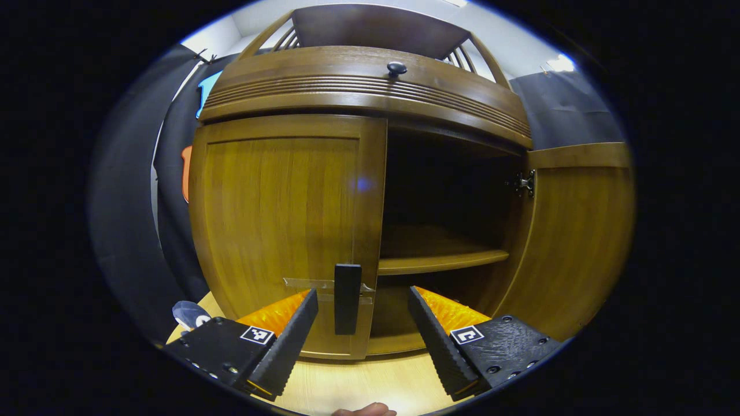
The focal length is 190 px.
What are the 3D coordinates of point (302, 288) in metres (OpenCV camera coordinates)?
(-0.092, 0.122, 0.221)

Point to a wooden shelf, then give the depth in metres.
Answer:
(442,260), 0.247 metres

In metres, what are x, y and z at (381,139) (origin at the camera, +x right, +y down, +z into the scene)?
(0.014, -0.094, 0.203)

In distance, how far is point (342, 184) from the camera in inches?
8.12

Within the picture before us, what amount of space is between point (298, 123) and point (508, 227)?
15.46 inches

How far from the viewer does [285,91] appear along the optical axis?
166mm

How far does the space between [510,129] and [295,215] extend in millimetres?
363

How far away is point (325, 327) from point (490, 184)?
448mm

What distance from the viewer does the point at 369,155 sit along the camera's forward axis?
8.07 inches

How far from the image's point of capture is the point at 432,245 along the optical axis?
12.50 inches

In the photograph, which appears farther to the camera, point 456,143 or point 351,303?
point 456,143

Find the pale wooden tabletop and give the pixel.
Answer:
(358, 381)

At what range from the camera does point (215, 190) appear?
0.174 m

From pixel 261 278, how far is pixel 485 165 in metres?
0.488

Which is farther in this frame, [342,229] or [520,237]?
[520,237]

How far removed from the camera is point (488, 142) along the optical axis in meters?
0.226

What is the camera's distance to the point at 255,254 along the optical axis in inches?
7.91

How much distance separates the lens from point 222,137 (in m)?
0.161

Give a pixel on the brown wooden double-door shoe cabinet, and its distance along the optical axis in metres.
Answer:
[370,86], 0.184 metres
